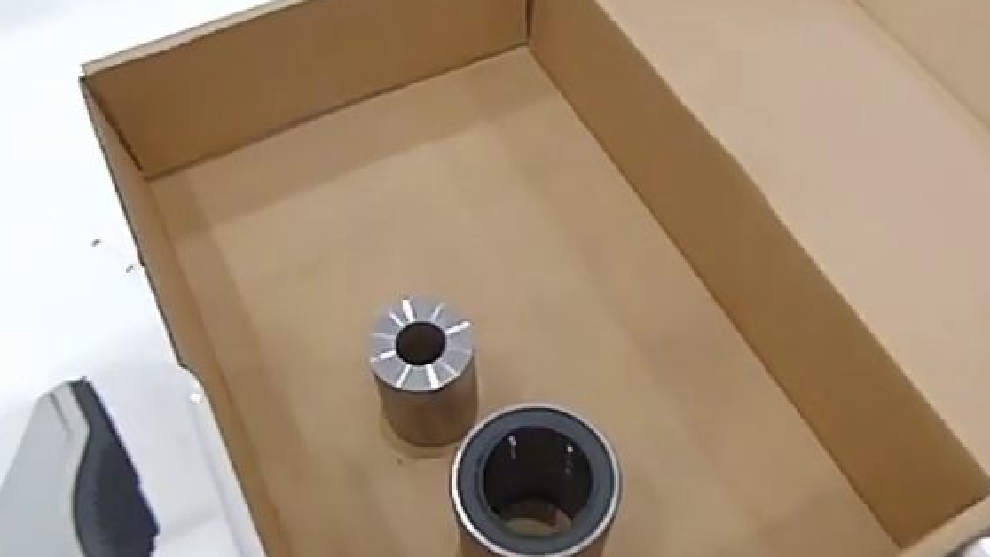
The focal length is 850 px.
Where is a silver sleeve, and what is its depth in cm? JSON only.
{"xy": [417, 375], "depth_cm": 29.0}
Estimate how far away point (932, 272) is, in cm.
32.2
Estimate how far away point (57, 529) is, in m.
0.09
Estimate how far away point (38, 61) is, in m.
0.43
